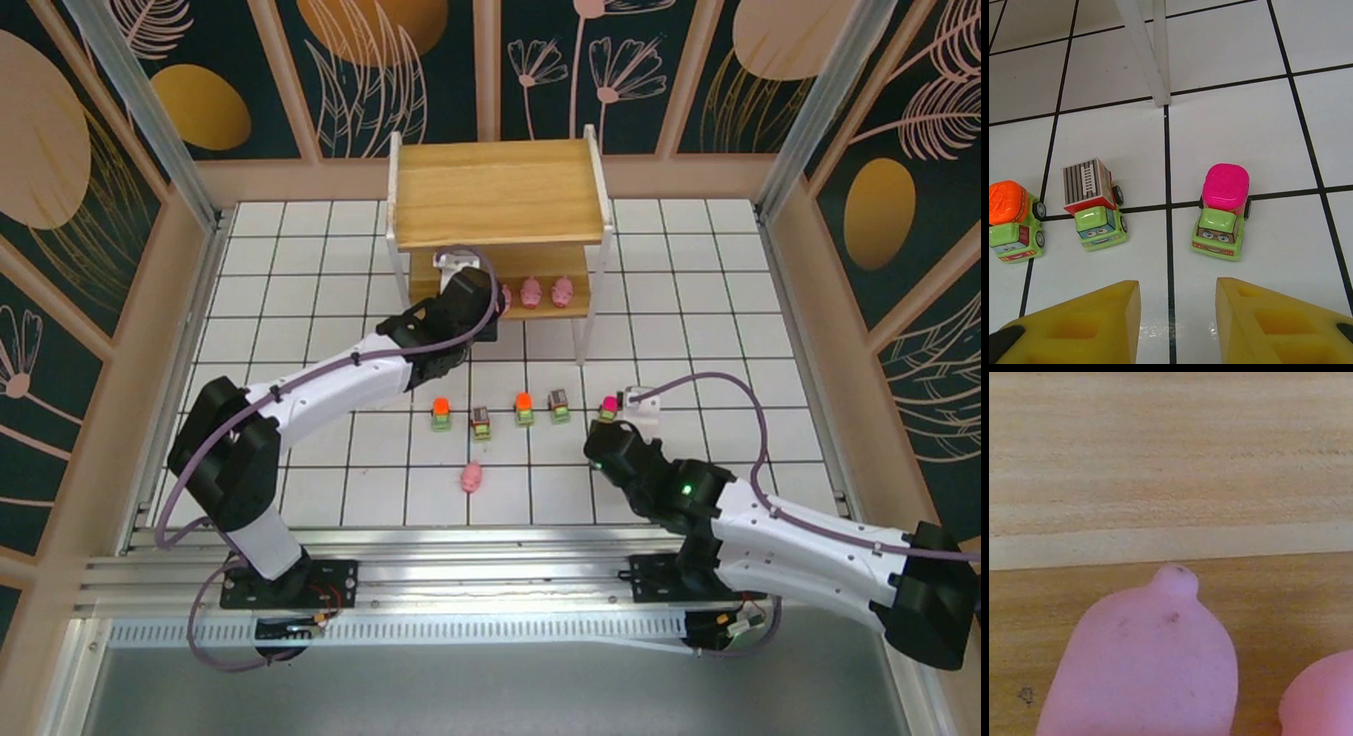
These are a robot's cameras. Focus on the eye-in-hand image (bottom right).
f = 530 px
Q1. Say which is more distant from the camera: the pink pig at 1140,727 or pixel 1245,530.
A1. pixel 1245,530

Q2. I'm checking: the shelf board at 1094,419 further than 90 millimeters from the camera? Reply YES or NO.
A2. YES

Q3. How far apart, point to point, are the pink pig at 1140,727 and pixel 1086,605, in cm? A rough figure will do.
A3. about 5 centimeters

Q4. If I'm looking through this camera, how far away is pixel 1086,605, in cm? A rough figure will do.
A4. about 12 centimeters

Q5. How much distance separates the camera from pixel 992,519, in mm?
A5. about 128 millimeters

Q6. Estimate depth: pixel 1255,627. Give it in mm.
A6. about 127 millimeters

